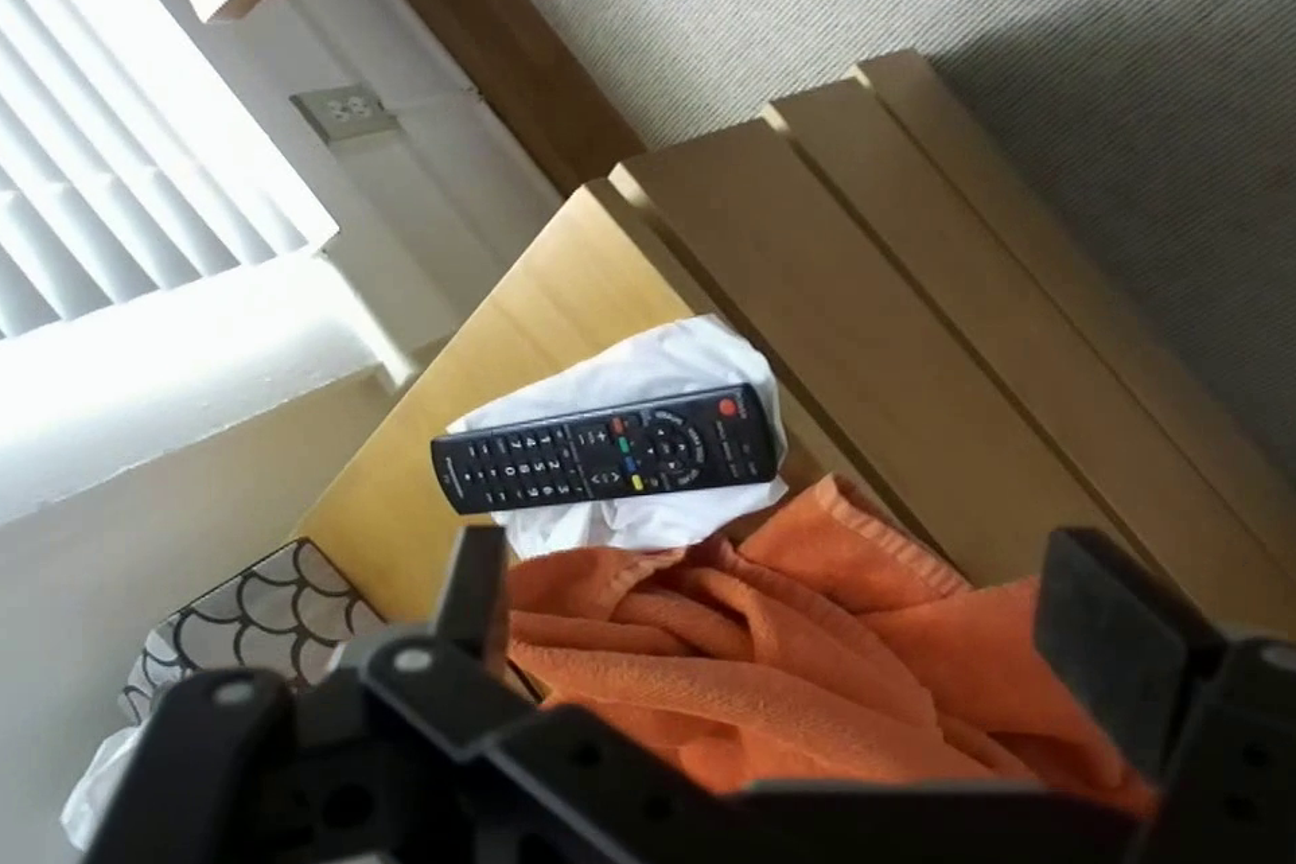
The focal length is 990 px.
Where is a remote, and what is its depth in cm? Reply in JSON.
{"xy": [603, 448], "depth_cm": 51.4}
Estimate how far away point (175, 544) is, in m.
0.780
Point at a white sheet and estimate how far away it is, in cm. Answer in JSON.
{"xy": [645, 370], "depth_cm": 49.7}
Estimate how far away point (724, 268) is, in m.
0.533
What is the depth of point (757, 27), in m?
1.185
